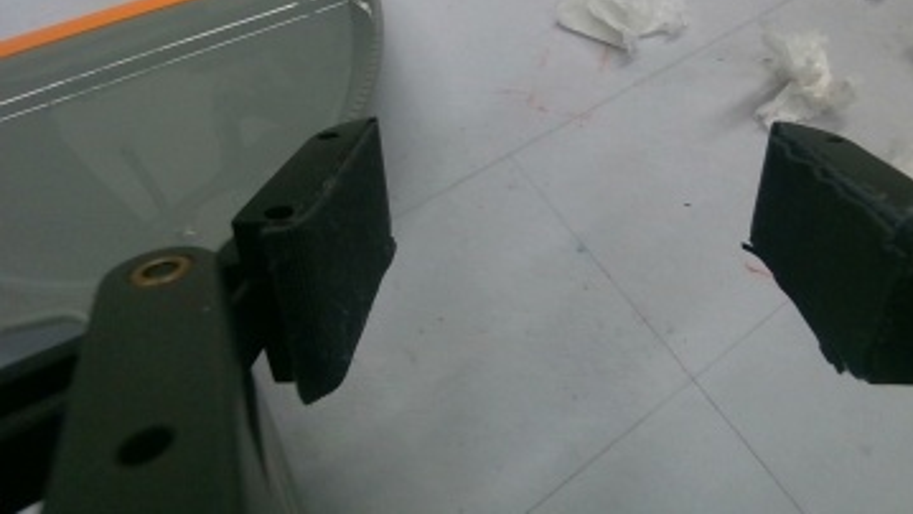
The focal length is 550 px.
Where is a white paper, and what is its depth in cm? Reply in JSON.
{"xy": [609, 19], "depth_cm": 21.8}
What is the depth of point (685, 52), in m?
0.219
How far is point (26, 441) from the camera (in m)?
0.061
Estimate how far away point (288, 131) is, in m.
0.193
